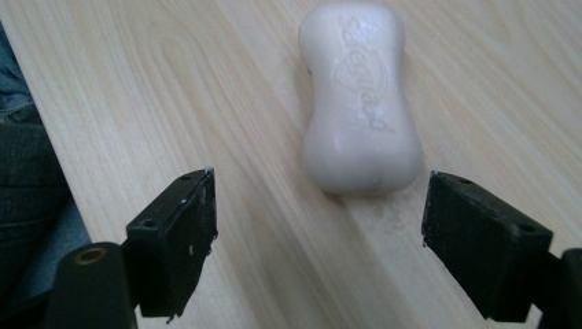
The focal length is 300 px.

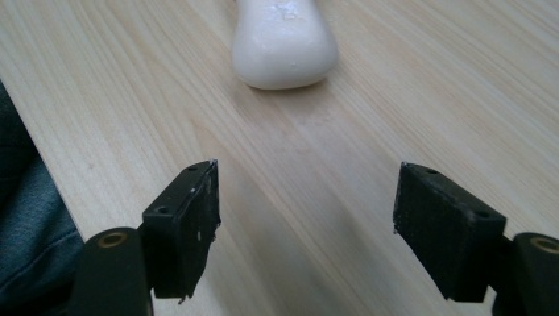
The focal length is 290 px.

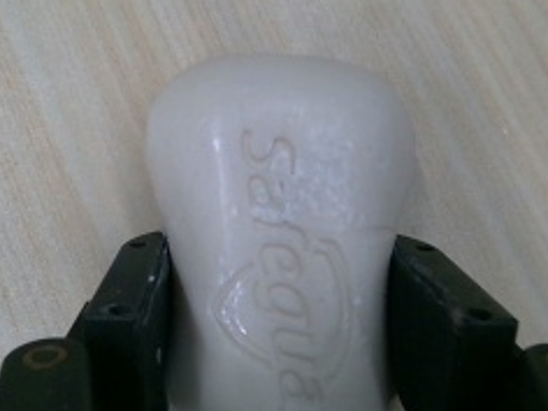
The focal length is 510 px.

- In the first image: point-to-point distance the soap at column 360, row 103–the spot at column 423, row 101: 5.6 cm
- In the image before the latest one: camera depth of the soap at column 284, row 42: 12.6 cm
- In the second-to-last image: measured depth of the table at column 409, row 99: 15.2 cm
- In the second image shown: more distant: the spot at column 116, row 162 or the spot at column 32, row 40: the spot at column 32, row 40
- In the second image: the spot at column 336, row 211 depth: 13.1 cm
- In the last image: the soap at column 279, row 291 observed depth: 7.1 cm
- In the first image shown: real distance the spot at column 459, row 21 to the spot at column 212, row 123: 15.2 cm
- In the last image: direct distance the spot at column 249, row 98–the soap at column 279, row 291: 2.8 cm
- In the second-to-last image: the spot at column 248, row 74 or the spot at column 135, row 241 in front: the spot at column 135, row 241
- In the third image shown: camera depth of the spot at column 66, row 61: 11.2 cm
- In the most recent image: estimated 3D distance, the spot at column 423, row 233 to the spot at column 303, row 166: 5.8 cm
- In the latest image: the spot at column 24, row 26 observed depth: 11.1 cm
